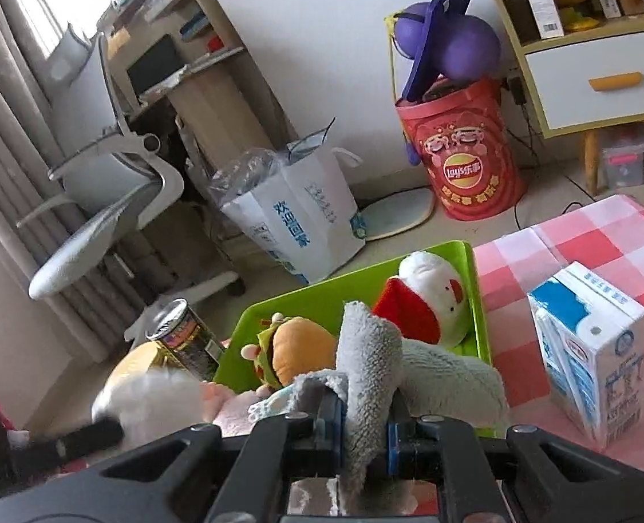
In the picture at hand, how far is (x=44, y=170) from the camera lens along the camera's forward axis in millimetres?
1405

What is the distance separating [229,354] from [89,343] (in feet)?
4.562

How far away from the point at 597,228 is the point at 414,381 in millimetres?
365

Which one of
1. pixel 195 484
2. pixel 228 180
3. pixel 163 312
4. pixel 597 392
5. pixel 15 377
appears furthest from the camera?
pixel 15 377

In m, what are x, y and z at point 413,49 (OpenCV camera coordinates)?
(0.200, -0.494, 0.885)

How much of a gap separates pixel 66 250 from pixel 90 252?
17.6 centimetres

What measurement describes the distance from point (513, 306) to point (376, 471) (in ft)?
0.996

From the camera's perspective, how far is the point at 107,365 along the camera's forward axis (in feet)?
4.975

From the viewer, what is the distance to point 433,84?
0.962 m

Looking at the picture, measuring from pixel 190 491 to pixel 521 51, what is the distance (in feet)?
3.043

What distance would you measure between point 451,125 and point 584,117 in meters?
0.313

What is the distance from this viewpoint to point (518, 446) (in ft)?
0.245

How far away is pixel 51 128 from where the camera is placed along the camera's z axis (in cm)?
144.4

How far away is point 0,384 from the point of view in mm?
1304

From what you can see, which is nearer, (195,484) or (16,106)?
(195,484)

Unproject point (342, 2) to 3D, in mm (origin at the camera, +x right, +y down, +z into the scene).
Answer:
(43, -745, 1062)

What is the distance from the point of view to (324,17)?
3.661ft

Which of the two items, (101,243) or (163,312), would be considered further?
(101,243)

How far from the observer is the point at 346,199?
4.013 ft

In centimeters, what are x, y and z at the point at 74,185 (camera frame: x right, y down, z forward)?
(-88.0, -28.3, 131.9)

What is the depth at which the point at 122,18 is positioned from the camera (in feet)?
4.546

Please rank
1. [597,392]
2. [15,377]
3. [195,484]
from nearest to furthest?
[195,484] < [597,392] < [15,377]

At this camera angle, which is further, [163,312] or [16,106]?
[16,106]
